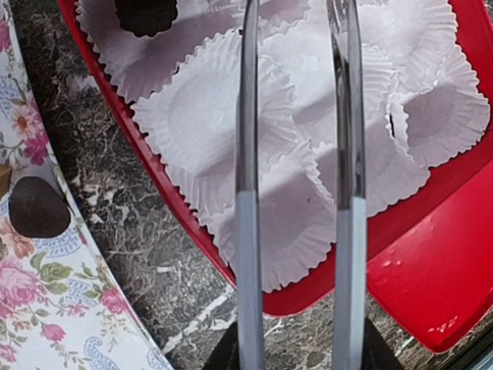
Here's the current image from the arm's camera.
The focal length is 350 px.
Query: Sorting detections by x ascending, would the red box @ <482, 56> come after or before an object sitting exactly at the image centre?
Result: After.
Query: If a hand at the photo's centre retreats from the flowery tray @ <37, 311>, does it go left or right?
Result: Right.
Query: Where would you grab the red box @ <482, 56>, its right or left side, to pull it in toward the middle of the image?
Result: Left.
